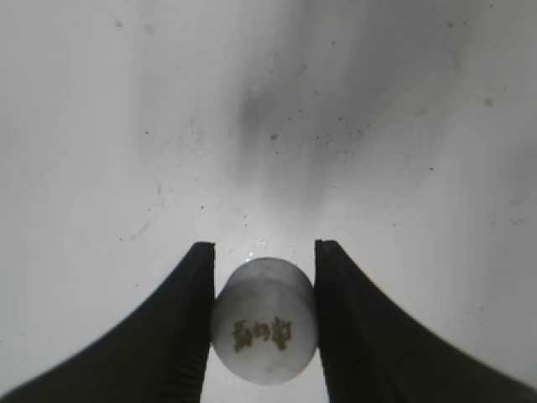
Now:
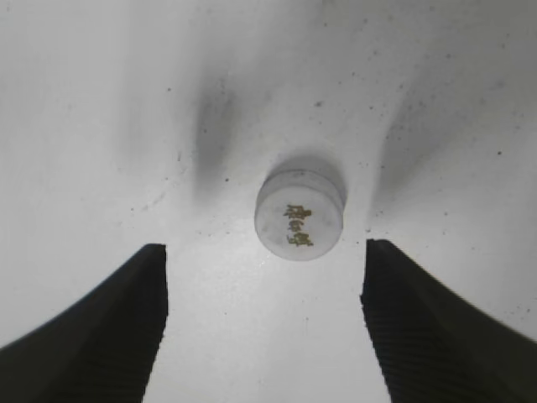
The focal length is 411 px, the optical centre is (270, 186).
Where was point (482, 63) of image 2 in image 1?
[403, 95]
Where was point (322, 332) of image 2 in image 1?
hidden
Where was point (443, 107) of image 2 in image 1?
[377, 134]
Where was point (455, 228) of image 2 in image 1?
[402, 236]
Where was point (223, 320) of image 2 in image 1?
hidden
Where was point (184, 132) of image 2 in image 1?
[161, 168]
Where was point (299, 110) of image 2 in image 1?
[257, 143]
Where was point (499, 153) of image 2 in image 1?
[429, 168]
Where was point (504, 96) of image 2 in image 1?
[426, 121]
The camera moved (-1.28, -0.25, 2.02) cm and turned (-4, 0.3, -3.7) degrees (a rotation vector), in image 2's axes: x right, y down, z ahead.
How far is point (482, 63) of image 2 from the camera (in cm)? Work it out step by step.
Same point in image 1: (403, 95)
Lens distortion: small
Corrected for the turn = (403, 95) rotated by (4, -0.3, 3.7) degrees = (410, 74)
Parallax in x = 410 - 482 = -72 px
Pixels from centre = 410 - 270 = 140 px
Depth = (focal length * move right - pixels from centre * move ahead) / parallax = (411 * (-1.28) - 140 * 2.02) / (-72) = (-526.08 - 282.8) / (-72) = -808.88 / (-72) = 11.2 cm
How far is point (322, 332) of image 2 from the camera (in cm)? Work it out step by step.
Same point in image 1: hidden, so can't triangulate
Depth ≈ 16.4 cm
